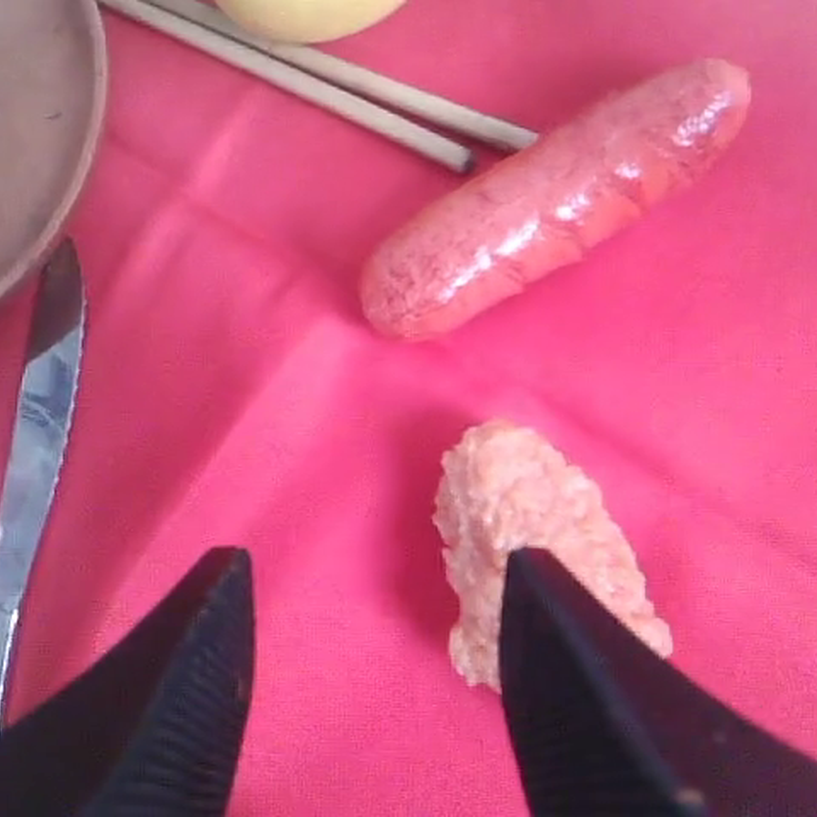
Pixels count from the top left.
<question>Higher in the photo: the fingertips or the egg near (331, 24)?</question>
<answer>In the photo, the egg near (331, 24) appears higher than the fingertips.</answer>
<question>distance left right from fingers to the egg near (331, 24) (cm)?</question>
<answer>Maybe 1.1 cm left.</answer>
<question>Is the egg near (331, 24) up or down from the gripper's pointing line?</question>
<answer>Move up.</answer>
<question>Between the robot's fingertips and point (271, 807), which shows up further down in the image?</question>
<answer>In the image, point (271, 807) appears further down.</answer>
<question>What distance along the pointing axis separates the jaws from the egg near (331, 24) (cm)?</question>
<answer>13.1 cm forward.</answer>
